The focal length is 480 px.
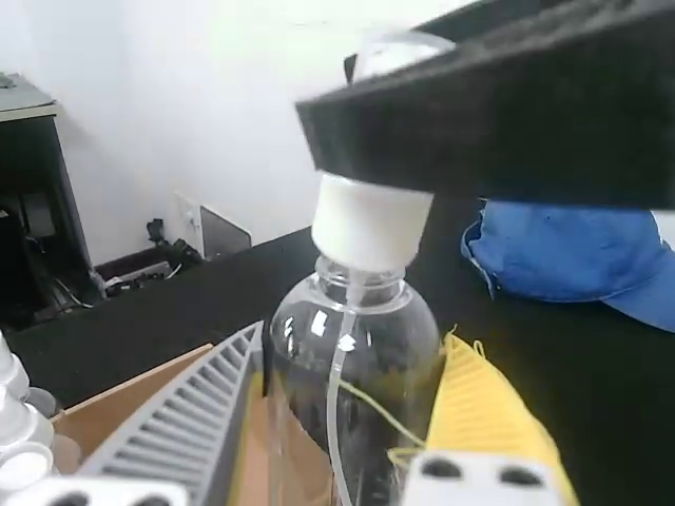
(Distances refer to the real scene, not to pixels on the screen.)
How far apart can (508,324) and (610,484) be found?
17.5 centimetres

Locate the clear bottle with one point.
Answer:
(315,390)

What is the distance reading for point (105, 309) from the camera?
1.633 ft

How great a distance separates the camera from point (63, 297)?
164.9cm

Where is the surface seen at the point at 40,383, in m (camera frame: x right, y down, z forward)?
(-0.238, 0.115, 0.403)

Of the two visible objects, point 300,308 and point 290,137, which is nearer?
point 300,308

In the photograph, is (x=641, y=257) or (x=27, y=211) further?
(x=27, y=211)

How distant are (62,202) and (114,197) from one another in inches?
6.17

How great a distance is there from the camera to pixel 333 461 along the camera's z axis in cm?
11.2

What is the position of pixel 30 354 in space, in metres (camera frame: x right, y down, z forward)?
(-0.266, 0.098, 0.435)

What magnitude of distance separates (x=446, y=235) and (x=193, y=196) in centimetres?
97.7

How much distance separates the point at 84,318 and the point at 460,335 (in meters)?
0.372

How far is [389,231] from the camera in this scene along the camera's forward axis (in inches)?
3.84

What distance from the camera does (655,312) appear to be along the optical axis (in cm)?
46.4

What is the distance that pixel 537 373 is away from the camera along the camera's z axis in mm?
419

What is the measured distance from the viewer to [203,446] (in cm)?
8.4

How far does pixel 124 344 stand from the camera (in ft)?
1.474
